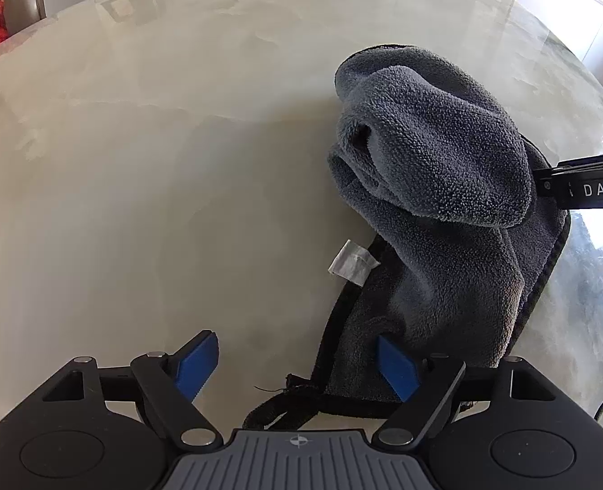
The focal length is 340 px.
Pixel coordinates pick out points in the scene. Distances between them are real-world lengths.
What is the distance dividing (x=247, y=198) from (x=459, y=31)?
0.357m

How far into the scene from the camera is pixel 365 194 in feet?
0.586

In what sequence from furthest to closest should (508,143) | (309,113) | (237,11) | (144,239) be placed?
(237,11) > (309,113) > (144,239) > (508,143)

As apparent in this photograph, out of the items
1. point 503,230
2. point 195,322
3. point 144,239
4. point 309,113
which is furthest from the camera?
point 309,113

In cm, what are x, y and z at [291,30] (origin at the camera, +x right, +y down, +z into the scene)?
(-1.0, -22.7, 30.4)

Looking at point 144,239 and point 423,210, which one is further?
point 144,239

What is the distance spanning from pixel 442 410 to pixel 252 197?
0.167 m

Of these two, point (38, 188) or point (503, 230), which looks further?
point (38, 188)

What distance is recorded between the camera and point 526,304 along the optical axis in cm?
16.7

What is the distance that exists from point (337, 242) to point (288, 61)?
18.8 cm

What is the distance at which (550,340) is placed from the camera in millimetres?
162

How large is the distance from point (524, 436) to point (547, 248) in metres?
0.183

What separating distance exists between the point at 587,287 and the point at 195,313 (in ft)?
0.871

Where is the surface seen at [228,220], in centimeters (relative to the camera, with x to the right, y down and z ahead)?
(-4.3, -1.5, 19.9)

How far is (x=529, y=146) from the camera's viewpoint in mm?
212

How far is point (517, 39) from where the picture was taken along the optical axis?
34.1 centimetres

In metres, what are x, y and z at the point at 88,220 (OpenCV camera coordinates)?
(-0.148, -0.019, 0.200)

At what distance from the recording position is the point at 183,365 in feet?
0.338

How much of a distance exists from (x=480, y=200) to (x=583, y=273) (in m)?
0.161

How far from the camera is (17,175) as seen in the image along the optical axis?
0.737ft

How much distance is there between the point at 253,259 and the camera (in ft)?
0.614

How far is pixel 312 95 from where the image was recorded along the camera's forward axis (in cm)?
25.0

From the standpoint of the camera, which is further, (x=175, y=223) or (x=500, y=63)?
(x=500, y=63)
